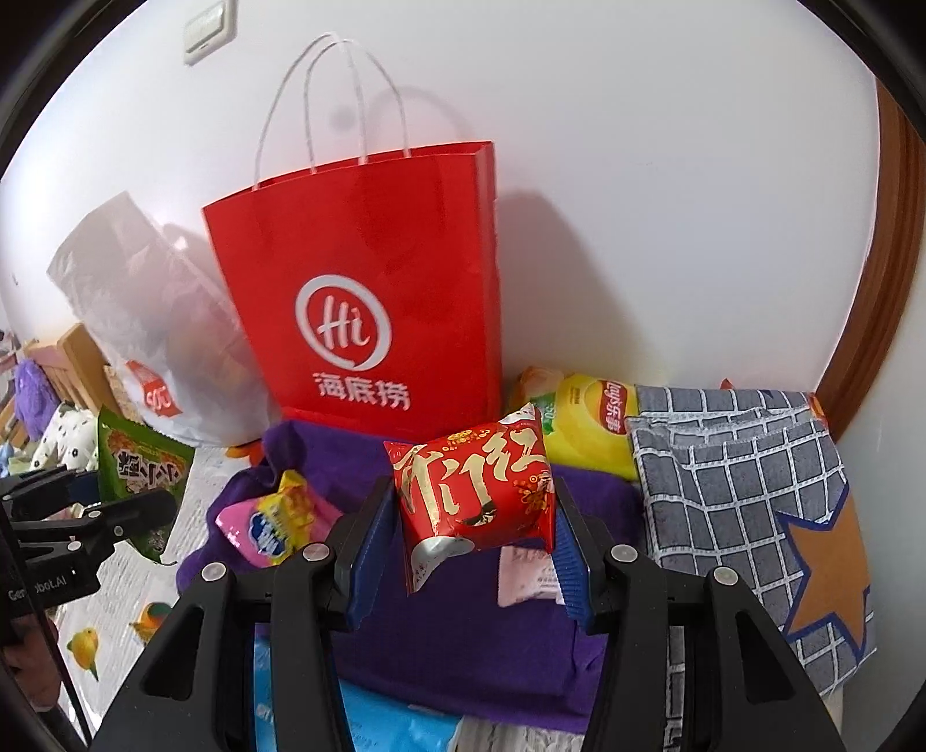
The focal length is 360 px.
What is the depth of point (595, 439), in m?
0.31
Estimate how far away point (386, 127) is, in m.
0.25
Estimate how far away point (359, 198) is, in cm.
18.2
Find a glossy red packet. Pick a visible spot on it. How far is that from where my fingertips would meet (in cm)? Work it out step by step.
Where the fingertips would meet: at (472, 491), depth ≈ 12.9 cm
Glossy red packet: at (474, 489), depth ≈ 10.0 cm
Forward = object depth - fingertip depth = 10.0 - 12.9 = -2.9 cm
Right of the fingertips ≈ 0.0 cm
Down from the fingertips ≈ -0.9 cm
Distance = √(forward² + right² + down²) = √((-2.9)² + 0.0² + (-0.9)²) = 3.0 cm
